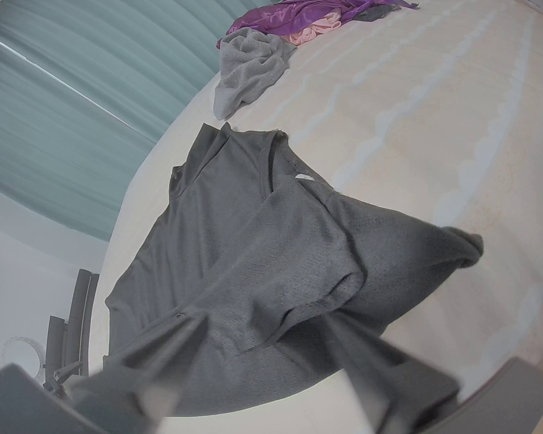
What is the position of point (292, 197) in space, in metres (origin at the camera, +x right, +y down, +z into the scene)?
(0.015, -0.014, 0.129)

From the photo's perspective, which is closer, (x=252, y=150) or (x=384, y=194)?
(x=384, y=194)

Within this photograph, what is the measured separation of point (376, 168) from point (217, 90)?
0.37 meters

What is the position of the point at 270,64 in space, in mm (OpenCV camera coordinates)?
(3, -281, 275)

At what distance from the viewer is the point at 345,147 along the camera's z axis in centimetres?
15.0

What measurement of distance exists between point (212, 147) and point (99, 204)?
2.24 m

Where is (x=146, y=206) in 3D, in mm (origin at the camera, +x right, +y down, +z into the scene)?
(-360, -31, 456)

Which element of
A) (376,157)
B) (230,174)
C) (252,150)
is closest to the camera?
(376,157)

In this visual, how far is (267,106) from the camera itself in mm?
264

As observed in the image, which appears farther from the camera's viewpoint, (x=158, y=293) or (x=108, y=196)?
(x=108, y=196)

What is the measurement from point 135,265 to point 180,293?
0.23 meters

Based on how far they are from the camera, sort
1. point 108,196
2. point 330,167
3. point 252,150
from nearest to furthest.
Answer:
point 330,167 < point 252,150 < point 108,196

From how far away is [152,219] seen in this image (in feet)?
1.24

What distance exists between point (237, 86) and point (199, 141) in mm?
127

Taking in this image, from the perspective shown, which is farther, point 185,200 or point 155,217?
point 155,217

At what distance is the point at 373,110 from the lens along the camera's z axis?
0.470 feet

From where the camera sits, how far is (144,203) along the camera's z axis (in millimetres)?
496

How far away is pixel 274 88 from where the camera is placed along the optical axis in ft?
0.93

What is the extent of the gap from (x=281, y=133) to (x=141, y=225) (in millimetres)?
441

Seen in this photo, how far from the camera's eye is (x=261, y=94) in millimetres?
304

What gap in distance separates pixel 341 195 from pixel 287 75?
0.956ft

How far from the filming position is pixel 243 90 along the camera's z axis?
286 mm

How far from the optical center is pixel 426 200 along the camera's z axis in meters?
0.10
